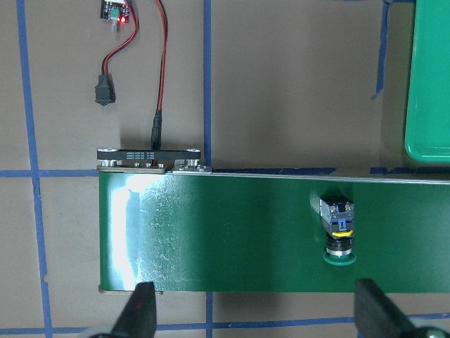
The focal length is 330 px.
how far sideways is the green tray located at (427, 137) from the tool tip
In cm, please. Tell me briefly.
28 centimeters right, more or less.
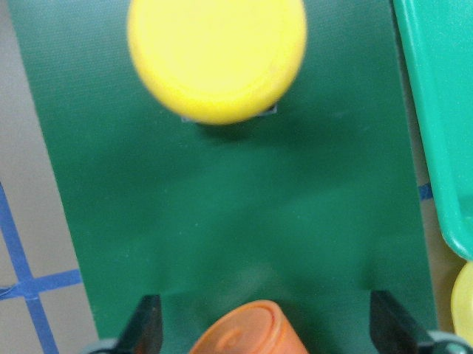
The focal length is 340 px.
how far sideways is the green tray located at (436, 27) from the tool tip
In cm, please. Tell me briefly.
10 centimeters right, more or less.
